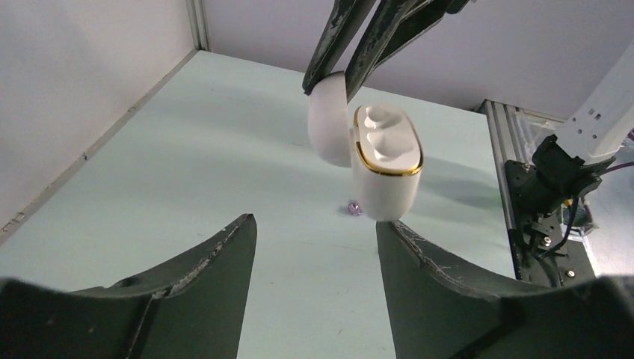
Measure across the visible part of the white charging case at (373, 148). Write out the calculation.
Physical span ≈ 5.4 cm
Edge pixels: (321, 81), (413, 200)
Span in pixels = √((413 - 321)² + (200 - 81)²) = 150 px
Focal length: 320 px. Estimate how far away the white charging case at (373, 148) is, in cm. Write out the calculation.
Distance from the camera = focal length × physical span / span in pixels = 320 × 5.4 / 150 = 11.5 cm
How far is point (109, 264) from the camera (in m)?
0.422
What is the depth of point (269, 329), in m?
0.392
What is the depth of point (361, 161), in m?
0.110
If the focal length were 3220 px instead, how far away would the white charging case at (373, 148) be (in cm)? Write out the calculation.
Distance from the camera = focal length × physical span / span in pixels = 3220 × 5.4 / 150 = 115.9 cm
